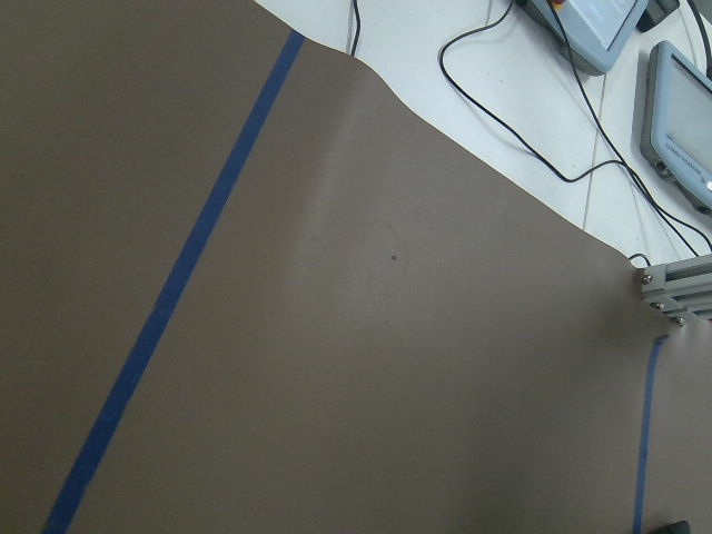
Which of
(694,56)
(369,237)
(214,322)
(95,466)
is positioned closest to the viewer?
(95,466)

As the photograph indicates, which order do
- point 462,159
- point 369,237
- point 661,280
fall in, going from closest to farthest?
point 369,237 → point 462,159 → point 661,280

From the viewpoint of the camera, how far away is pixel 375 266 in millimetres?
344

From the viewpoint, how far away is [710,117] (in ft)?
2.596

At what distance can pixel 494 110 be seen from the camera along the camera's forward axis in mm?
597

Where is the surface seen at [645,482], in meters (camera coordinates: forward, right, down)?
(0.424, 0.238, 0.175)

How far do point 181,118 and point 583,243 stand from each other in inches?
13.51

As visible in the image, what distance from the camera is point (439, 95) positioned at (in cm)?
56.0

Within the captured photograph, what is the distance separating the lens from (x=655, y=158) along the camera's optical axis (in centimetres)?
71.5

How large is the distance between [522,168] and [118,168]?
457mm

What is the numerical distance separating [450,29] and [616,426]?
44.9 centimetres

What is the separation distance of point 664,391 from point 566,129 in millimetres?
345

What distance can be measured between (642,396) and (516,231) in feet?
0.612

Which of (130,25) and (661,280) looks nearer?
(130,25)

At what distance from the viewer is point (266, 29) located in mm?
343

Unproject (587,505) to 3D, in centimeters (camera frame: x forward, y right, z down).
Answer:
(38.5, 17.3, 17.6)

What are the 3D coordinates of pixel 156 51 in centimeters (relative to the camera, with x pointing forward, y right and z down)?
(30.3, -11.7, -12.8)

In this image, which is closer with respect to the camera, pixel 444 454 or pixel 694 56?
pixel 444 454

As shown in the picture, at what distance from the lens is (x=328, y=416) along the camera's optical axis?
0.305m

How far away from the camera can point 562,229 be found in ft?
1.459

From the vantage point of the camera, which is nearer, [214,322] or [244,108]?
[214,322]

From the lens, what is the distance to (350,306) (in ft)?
1.078

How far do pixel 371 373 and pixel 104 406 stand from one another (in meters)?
0.151
